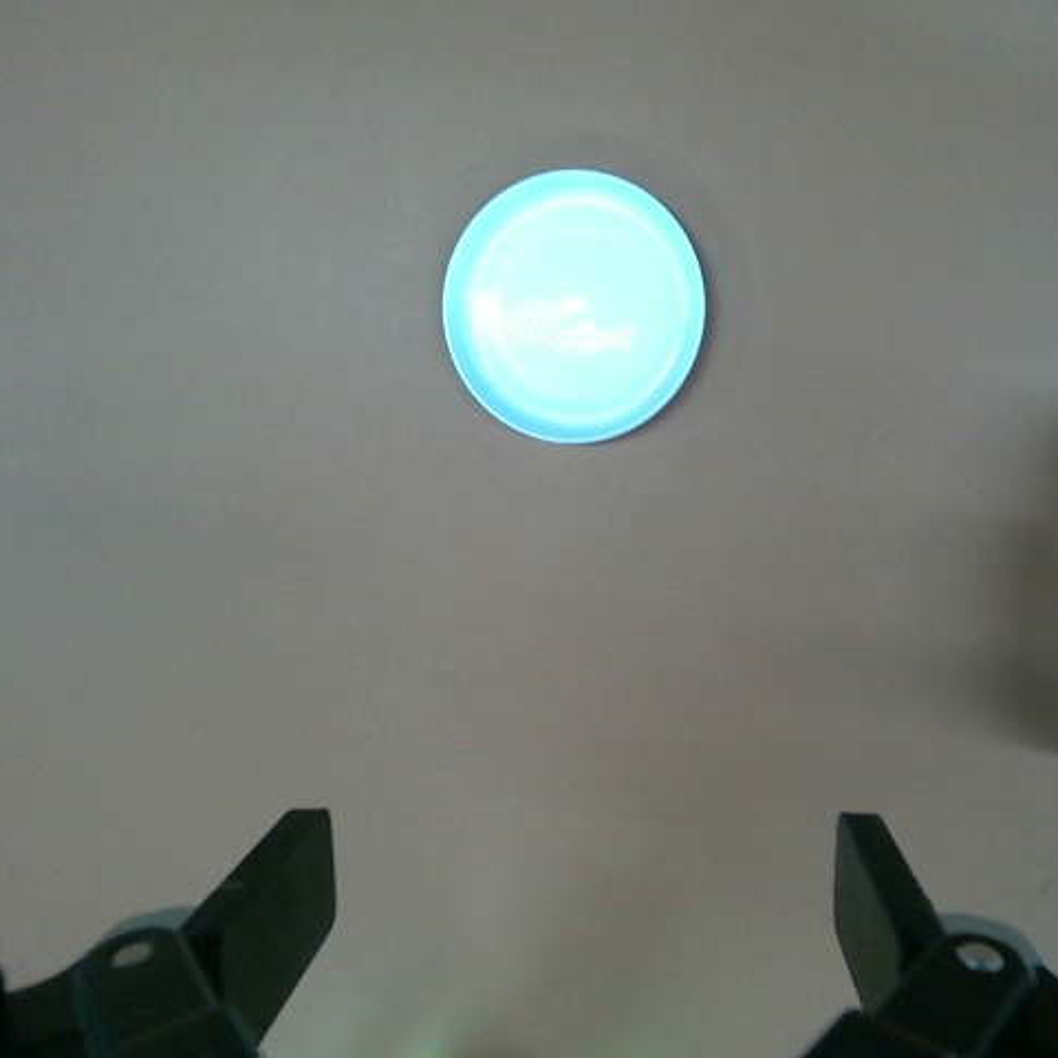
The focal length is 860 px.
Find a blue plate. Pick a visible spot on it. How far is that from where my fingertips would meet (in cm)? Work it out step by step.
Where the fingertips would meet: at (583, 861), depth ~ 16.4 cm
Blue plate: at (574, 281), depth ~ 60.4 cm
Forward = object depth - fingertip depth = 60.4 - 16.4 = 44.0 cm
Right of the fingertips ~ -3.4 cm
Down from the fingertips ~ -24.4 cm
Straight-line distance = sqrt(forward**2 + right**2 + down**2) = sqrt(44.0**2 + (-3.4)**2 + (-24.4)**2) = 50.4 cm
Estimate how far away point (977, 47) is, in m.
0.557
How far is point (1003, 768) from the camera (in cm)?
62.4
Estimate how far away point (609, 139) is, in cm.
59.3
